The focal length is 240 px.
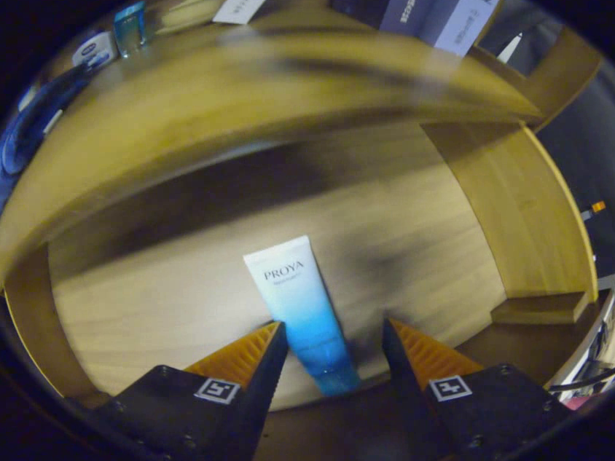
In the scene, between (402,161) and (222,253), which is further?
(402,161)

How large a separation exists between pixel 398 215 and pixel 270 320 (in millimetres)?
139

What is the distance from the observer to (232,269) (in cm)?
17.2

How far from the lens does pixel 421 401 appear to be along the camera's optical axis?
55mm

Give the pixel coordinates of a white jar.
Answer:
[94, 49]

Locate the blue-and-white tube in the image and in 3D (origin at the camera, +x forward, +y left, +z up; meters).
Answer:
(303, 308), at (0.156, 0.004, -0.061)

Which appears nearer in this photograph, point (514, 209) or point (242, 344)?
point (242, 344)

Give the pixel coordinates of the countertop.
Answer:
[244,89]

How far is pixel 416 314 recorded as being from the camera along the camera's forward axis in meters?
0.170

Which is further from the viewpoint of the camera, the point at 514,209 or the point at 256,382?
the point at 514,209

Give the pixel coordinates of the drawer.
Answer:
(157,308)

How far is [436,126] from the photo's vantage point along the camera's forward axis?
0.621ft

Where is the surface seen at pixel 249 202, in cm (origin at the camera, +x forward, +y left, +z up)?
(18.3, 4.6, 2.5)

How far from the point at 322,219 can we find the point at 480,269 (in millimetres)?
158

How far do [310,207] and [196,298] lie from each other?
122 millimetres

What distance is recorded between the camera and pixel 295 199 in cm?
18.5

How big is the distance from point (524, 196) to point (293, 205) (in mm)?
185

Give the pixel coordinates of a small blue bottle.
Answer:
[130,28]

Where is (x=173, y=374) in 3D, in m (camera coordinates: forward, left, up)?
(0.068, 0.058, -0.066)

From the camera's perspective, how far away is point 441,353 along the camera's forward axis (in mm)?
89

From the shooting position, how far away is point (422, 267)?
17.7cm

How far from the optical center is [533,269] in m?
0.133
